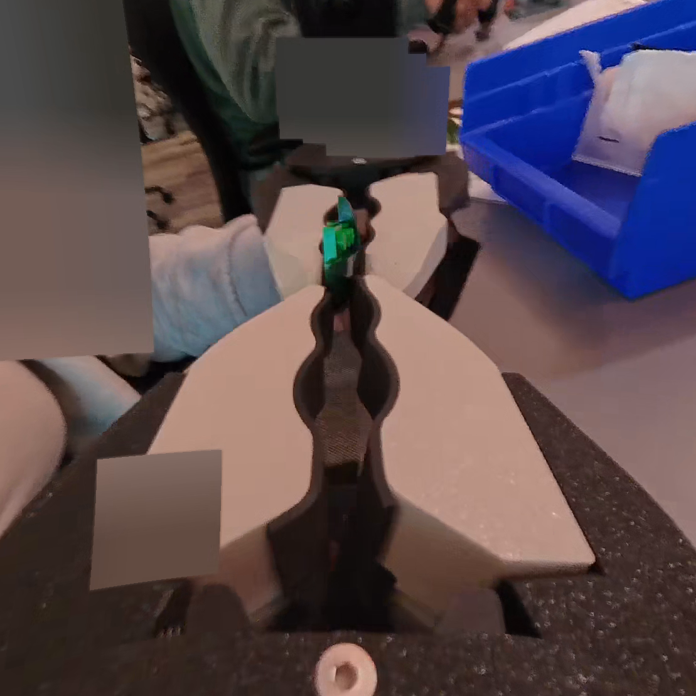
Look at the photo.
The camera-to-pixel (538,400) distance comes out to 8.9 cm.
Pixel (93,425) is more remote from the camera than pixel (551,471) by 28.5 cm.
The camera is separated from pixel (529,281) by 33.2 cm.
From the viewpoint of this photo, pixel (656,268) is 27.5 cm away.
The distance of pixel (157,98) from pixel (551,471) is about 480.5 cm.
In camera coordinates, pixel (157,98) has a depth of 409.7 cm.
